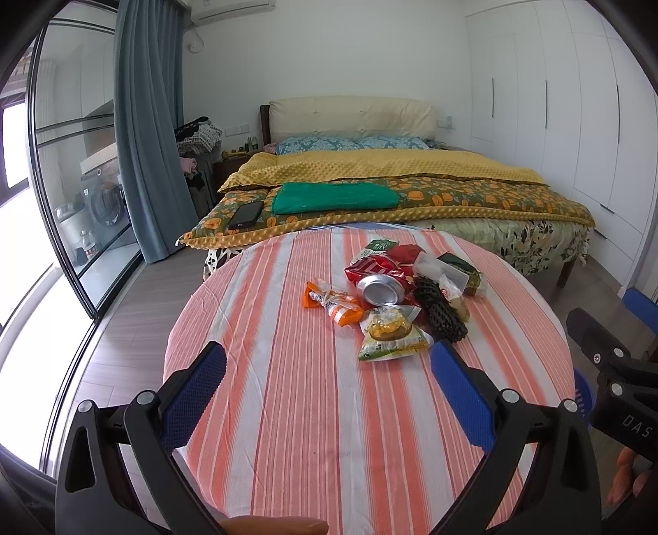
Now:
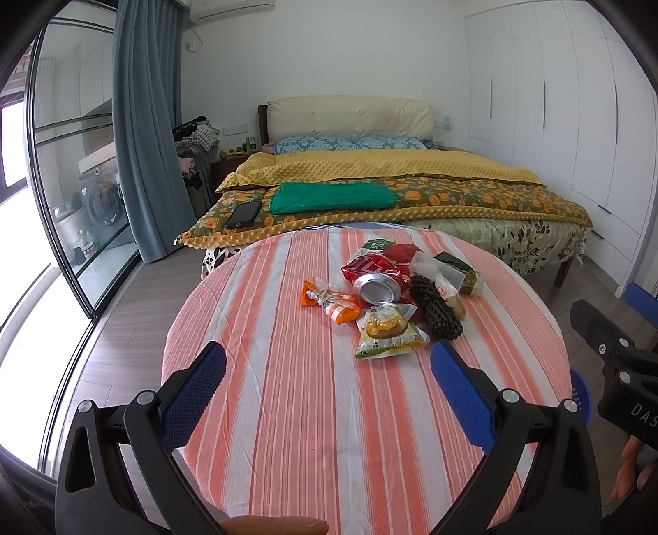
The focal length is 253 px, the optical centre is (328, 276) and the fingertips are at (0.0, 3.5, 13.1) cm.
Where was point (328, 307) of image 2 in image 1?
[331, 309]
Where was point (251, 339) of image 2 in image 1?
[253, 341]
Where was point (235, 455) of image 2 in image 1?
[237, 458]
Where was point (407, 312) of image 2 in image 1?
[410, 314]
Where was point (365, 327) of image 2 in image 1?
[369, 329]
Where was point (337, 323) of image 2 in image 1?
[340, 325]
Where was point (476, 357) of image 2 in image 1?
[479, 359]
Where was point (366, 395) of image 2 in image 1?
[369, 398]
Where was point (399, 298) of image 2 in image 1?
[402, 299]
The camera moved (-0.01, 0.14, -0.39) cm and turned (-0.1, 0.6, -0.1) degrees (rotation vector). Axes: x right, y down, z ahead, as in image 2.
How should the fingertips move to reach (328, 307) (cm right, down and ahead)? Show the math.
Same point in image 1: (331, 309)
Lens distortion: small
Corrected for the turn = (331, 309) rotated by (0.1, -0.6, 0.1) degrees = (328, 309)
Parallax in y = 309 − 307 = 2 px, too small to triangulate
Depth ≈ 35.0 cm
Right of the camera = (x − centre x) × depth / focal length = (328 − 328) × 35.0 / 253 = 0.0 cm
Down from the camera = (y − centre y) × depth / focal length = (307 − 276) × 35.0 / 253 = 4.3 cm
Offset = (right, down, depth) − fingertips = (0.0, 4.3, 35.0) − (0.0, 3.5, 13.1) = (0.0, 0.8, 21.9) cm
Between the fingers? no
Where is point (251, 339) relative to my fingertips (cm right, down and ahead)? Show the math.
Same point in image 1: (253, 341)
Lens distortion: small
Corrected for the turn = (253, 341) rotated by (0.1, -0.6, 0.1) degrees = (250, 341)
Parallax in y = 341 − 339 = 2 px, too small to triangulate
Depth ≈ 33.8 cm
Right of the camera ≈ -10.8 cm
Down from the camera ≈ 8.9 cm
Offset = (right, down, depth) − fingertips = (-10.8, 8.9, 33.8) − (0.0, 3.5, 13.1) = (-10.8, 5.4, 20.7) cm
Between the fingers? no
